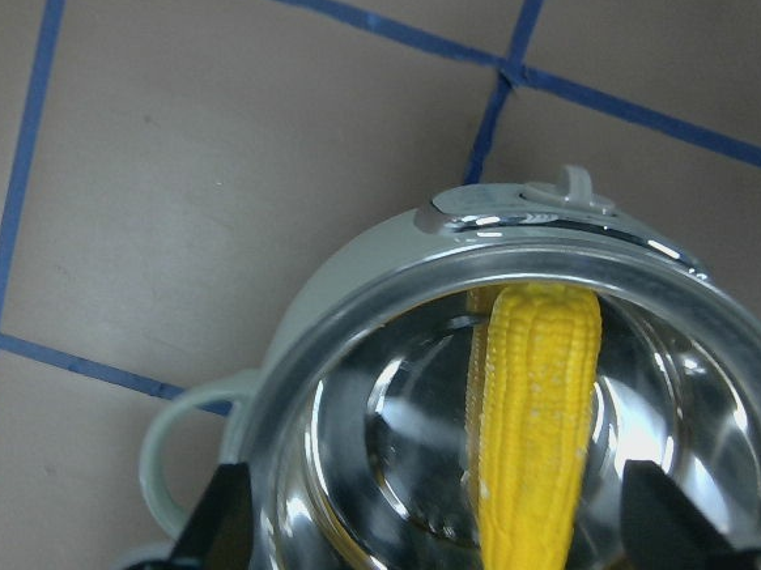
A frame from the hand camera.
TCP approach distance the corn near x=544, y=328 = 3.7 inches.
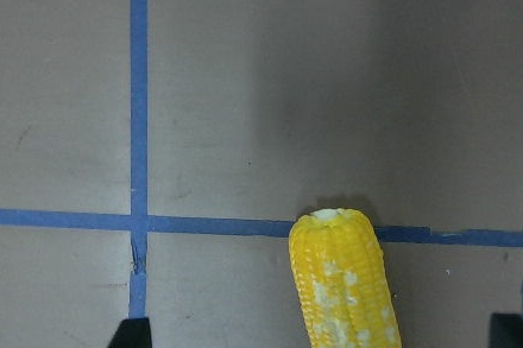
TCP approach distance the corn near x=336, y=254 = 5.0 inches.
